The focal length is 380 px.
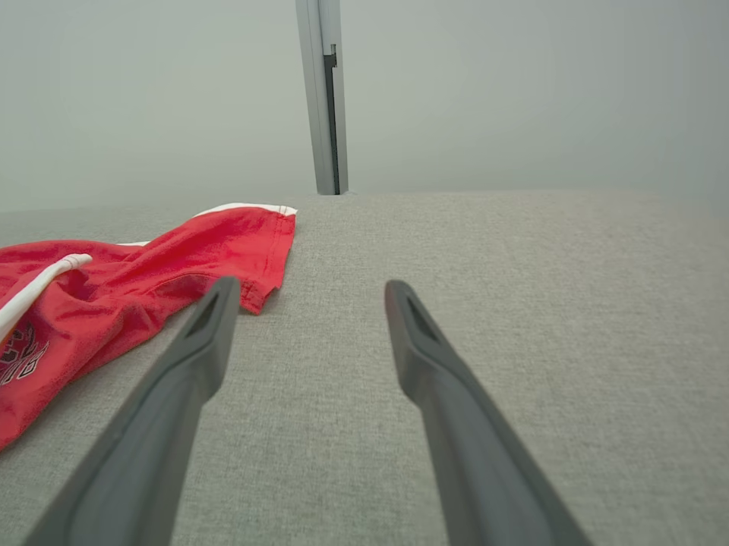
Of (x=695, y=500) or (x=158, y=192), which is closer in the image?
(x=695, y=500)

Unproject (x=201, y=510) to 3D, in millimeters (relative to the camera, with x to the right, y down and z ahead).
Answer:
(-71, 105, 154)

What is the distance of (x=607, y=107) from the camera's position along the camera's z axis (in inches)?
24.37

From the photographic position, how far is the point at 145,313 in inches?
8.65

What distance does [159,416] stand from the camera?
61 mm

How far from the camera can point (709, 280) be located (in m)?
0.28

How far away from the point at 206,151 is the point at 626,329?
0.70 meters

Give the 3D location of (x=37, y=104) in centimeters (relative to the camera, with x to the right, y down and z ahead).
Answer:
(-65.1, -34.0, 64.5)

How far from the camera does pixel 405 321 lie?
92 mm

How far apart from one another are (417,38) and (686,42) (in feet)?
1.26

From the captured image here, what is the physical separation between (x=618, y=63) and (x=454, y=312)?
1.881ft

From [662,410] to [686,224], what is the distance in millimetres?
227

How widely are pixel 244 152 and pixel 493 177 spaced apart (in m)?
0.46

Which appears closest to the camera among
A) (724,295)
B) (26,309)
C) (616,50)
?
(26,309)

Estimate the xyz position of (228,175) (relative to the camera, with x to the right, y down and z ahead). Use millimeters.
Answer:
(-272, -197, 717)

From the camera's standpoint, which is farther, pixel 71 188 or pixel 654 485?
pixel 71 188

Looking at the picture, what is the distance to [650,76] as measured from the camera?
0.59m

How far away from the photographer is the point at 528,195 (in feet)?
1.35

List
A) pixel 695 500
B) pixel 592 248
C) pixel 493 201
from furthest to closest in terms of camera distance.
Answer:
pixel 493 201 > pixel 592 248 > pixel 695 500

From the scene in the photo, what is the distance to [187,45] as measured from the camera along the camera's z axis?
0.59 meters

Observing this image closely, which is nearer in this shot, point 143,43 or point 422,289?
point 422,289

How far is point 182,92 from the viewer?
2.067ft

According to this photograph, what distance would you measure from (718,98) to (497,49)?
1.131ft
